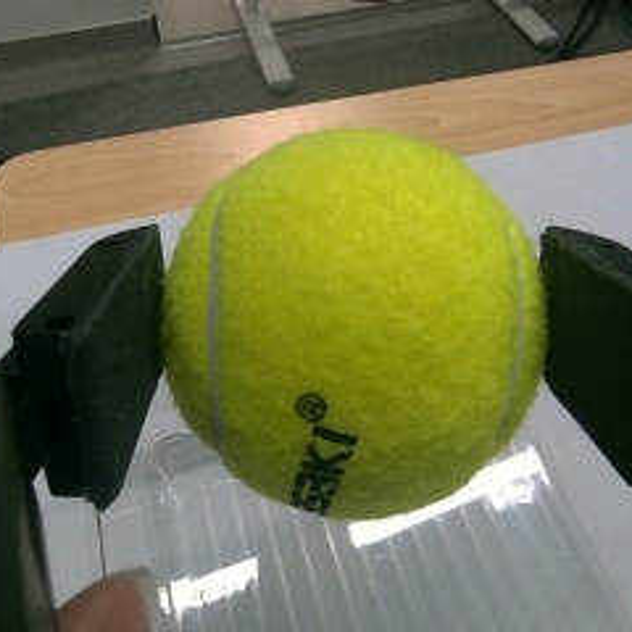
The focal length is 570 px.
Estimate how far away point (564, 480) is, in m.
0.220
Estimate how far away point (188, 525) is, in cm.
20.3
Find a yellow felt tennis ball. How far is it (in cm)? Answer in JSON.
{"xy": [354, 327], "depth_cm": 8.3}
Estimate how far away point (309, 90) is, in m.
1.471
